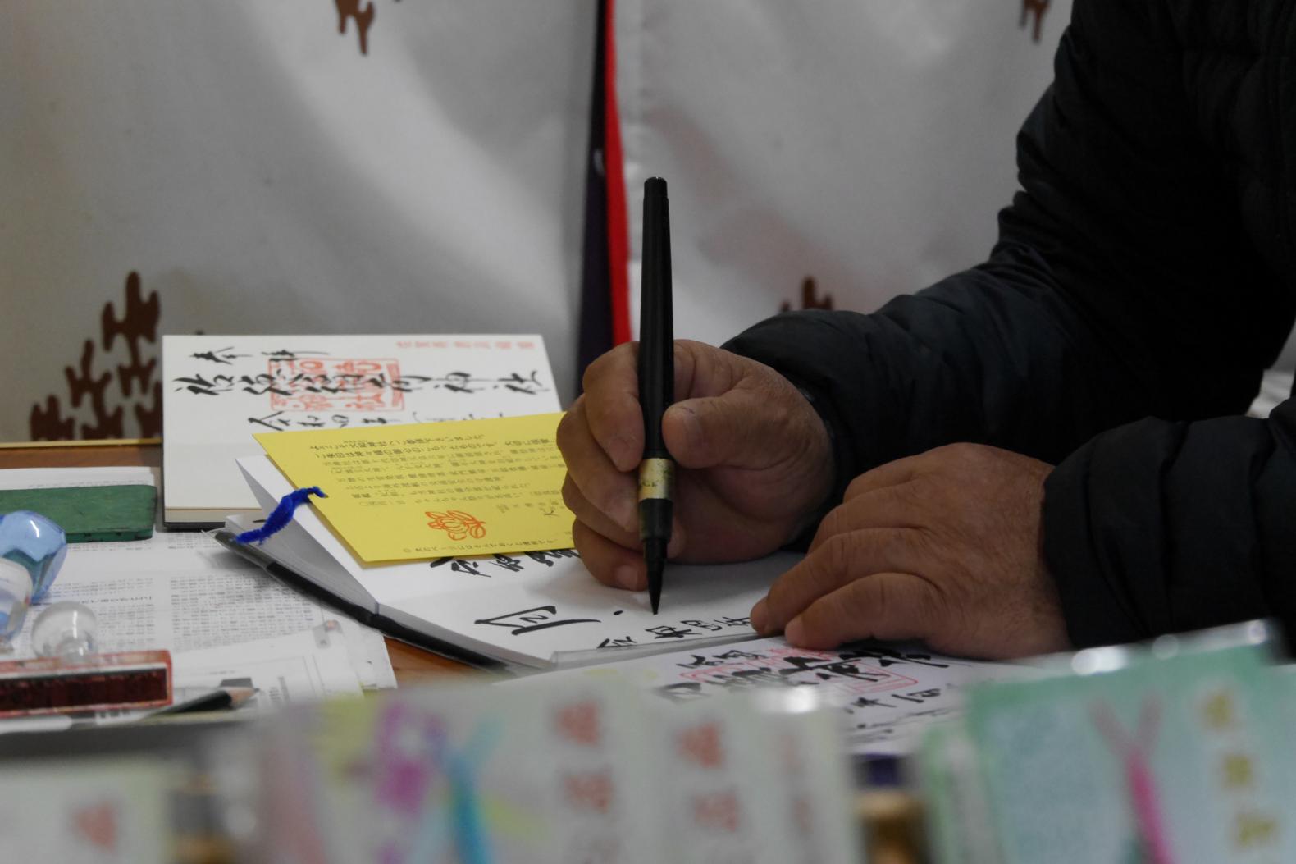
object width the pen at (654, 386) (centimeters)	1.3
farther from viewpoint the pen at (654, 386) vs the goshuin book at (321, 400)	goshuin book
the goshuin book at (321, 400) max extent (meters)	0.181
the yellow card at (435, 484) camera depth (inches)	30.2
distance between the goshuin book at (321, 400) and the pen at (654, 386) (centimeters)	22.6
